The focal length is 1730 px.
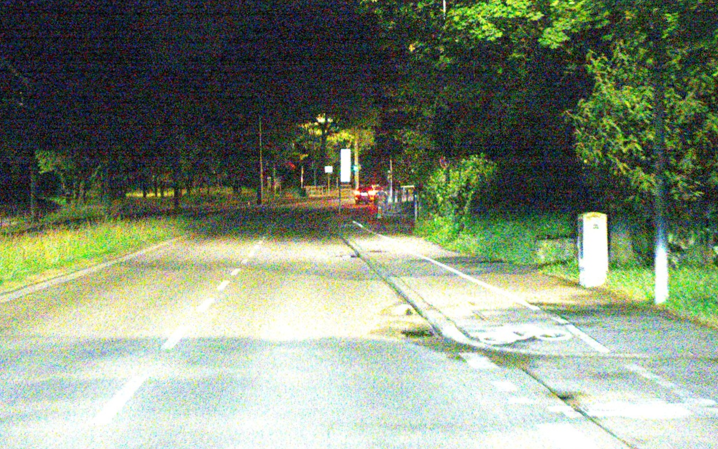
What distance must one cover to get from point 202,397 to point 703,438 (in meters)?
4.01

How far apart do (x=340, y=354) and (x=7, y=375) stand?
369 centimetres

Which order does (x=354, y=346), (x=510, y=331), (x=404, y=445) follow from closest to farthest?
(x=404, y=445) < (x=354, y=346) < (x=510, y=331)

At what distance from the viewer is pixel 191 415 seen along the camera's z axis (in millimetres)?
12275

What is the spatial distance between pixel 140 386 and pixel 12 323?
7061 mm

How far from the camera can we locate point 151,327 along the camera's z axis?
1991 cm

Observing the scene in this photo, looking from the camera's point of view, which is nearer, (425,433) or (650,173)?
(425,433)

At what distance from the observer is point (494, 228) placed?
41779 mm

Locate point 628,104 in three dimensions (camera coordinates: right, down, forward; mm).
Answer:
(4174, -1847, 27021)

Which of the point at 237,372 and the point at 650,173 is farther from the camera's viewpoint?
the point at 650,173

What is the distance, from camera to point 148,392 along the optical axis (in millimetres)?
13752

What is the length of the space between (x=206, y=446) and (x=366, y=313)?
40.7 ft

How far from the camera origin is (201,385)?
14.2 metres

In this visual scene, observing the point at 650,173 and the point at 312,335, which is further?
the point at 650,173

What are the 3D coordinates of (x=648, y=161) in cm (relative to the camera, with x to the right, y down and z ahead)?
(448, -96, 2694)

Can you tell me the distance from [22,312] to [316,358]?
6.77 m

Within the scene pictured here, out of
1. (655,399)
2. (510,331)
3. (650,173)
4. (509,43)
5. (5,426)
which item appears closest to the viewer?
(5,426)

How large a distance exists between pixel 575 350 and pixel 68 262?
19.0 meters

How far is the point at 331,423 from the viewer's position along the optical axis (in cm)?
1186

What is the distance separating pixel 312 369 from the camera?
51.5ft

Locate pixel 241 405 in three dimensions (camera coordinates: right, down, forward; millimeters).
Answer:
(-880, 1343, 12948)

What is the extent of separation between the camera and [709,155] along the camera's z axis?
26.6 metres

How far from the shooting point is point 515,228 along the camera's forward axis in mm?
40841
